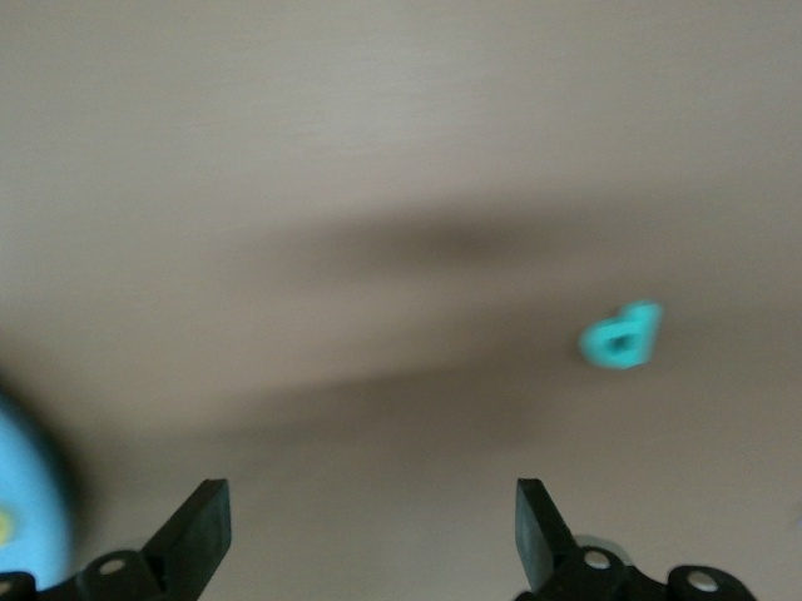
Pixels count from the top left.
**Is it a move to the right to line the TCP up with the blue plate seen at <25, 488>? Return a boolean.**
false

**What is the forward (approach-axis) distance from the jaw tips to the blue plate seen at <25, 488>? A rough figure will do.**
3 inches from the fingertips.

